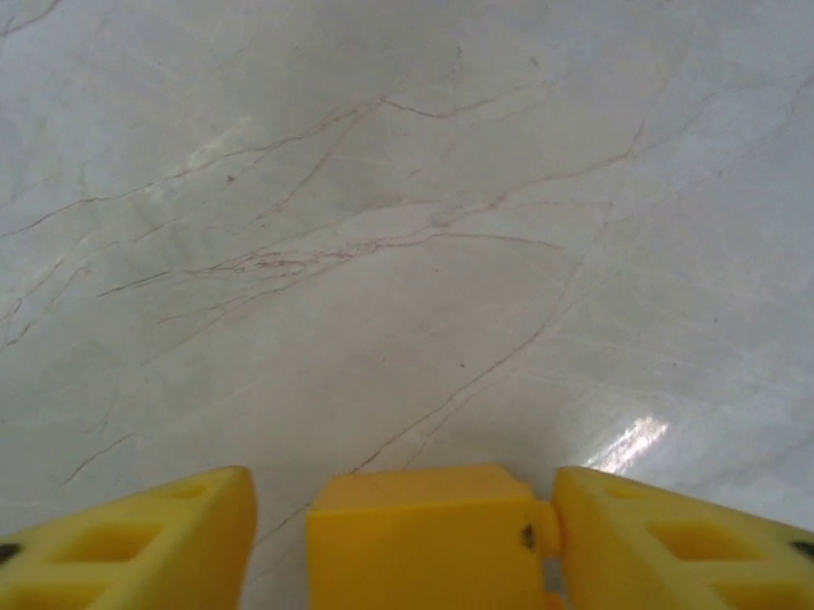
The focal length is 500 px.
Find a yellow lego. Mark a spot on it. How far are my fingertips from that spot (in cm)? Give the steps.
Where the fingertips would meet: at (404, 495), depth ~ 9.3 cm
Yellow lego: at (427, 540), depth ~ 8.2 cm
Forward = object depth - fingertip depth = 8.2 - 9.3 = -1.1 cm
Right of the fingertips ~ 0.4 cm
Down from the fingertips ~ 0.3 cm
Distance = sqrt(forward**2 + right**2 + down**2) = sqrt((-1.1)**2 + 0.4**2 + 0.3**2) = 1.2 cm
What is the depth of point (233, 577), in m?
0.08
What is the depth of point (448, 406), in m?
0.12
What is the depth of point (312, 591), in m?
0.08
